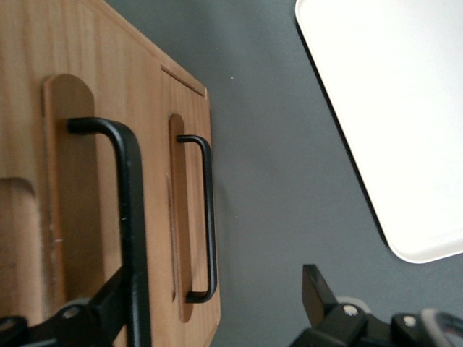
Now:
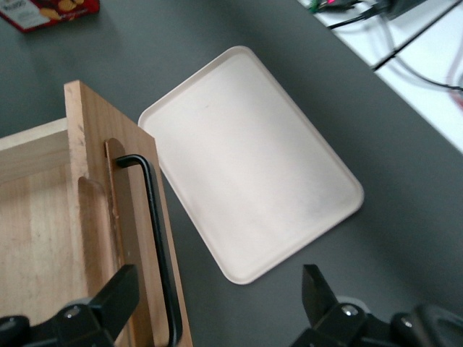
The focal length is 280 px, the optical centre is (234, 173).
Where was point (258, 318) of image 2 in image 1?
[420, 305]
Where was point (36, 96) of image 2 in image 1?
out of view
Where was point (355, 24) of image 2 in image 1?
out of view
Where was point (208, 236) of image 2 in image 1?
[375, 191]
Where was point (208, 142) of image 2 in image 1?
[406, 55]
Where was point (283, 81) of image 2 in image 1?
out of view
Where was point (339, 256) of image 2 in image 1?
out of view
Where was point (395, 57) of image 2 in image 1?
out of view
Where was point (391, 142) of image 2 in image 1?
out of view
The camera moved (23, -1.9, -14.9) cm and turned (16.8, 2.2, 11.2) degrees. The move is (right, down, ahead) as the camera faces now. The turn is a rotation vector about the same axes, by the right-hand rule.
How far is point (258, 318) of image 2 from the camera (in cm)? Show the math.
In image 1: (420, 305)
Lens distortion: small
Corrected for the turn = (420, 305) rotated by (-16.8, -2.2, -11.2) degrees = (471, 370)
Parallax in x = 471 − 258 = 213 px
Pixels from centre = 471 − 234 = 237 px
Depth = (focal length × move right − pixels from centre × move ahead) / parallax = (280 × 23 − 237 × (-14.9)) / 213 = (6440 − (-3531.3)) / 213 = 9971.3 / 213 = 46.8 cm
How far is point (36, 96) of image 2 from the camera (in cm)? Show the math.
In image 1: out of view, so can't triangulate
Depth by eye ≈ 63.9 cm
